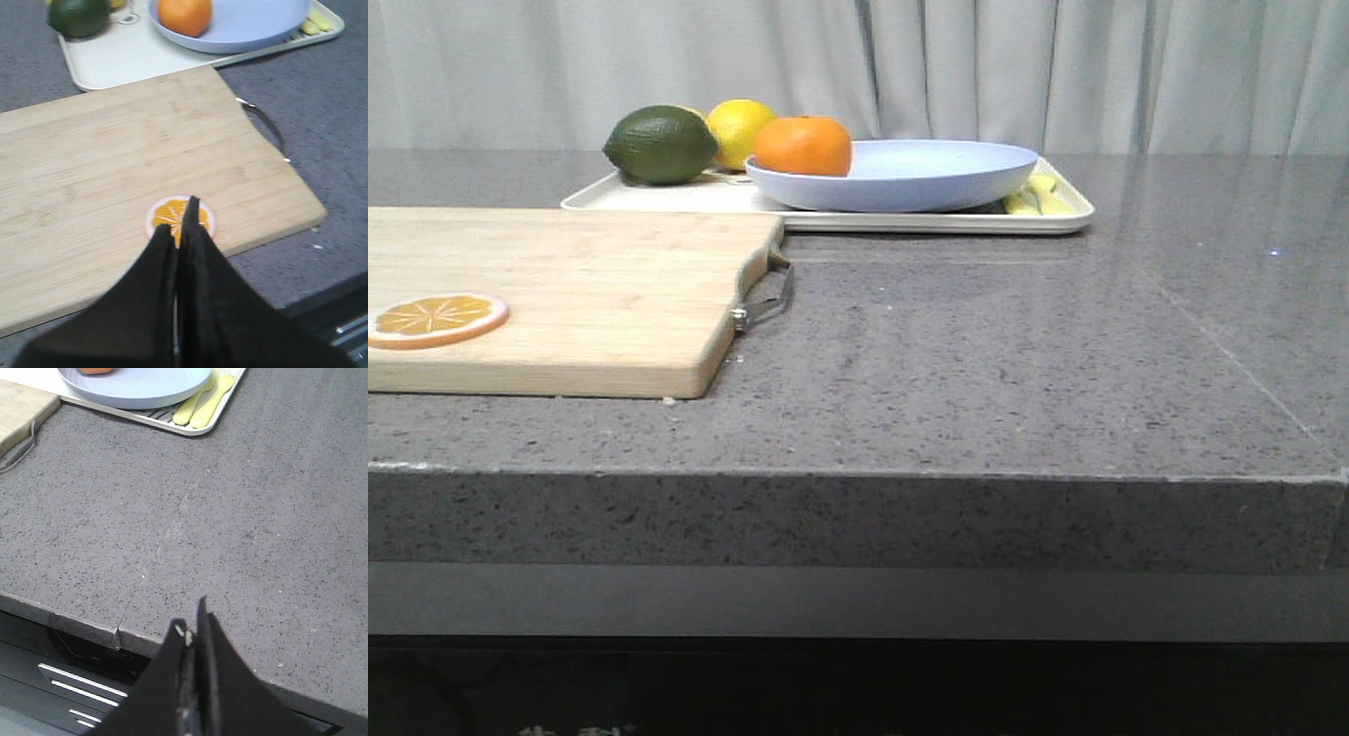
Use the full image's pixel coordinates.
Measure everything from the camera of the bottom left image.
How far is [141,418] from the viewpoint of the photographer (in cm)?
49.3

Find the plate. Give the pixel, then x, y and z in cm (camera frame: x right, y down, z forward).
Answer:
(135,383), at (-7.1, -25.1, 56.1)

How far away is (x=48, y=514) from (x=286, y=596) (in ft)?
0.846

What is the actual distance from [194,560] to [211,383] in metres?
0.324

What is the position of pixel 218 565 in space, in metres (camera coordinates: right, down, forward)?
(0.035, 0.013, 0.376)

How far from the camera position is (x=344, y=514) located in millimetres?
428

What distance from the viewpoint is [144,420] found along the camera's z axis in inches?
19.50

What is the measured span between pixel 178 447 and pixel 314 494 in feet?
0.585

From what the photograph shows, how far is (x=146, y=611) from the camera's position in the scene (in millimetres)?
341

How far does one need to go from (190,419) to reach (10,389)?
0.809ft

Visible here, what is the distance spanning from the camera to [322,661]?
322 mm

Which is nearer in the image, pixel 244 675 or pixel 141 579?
pixel 244 675

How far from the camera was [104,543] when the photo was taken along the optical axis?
384mm

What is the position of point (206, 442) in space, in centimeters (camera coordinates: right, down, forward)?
(3.0, -14.3, 49.2)

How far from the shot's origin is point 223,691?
0.246 feet

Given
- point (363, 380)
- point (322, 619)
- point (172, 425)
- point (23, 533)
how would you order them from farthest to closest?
point (363, 380) → point (172, 425) → point (23, 533) → point (322, 619)

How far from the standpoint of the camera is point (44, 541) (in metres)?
0.381

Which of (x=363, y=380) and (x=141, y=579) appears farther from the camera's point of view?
(x=363, y=380)
